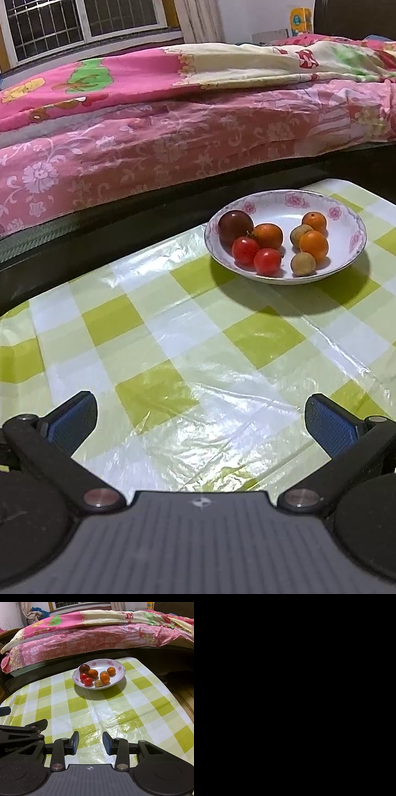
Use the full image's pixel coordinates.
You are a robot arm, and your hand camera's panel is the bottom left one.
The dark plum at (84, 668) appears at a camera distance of 39cm.
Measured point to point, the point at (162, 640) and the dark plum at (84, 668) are 44cm apart.
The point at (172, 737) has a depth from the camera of 20cm.
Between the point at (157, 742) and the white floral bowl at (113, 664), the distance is 31cm.
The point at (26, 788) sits 3cm from the camera.
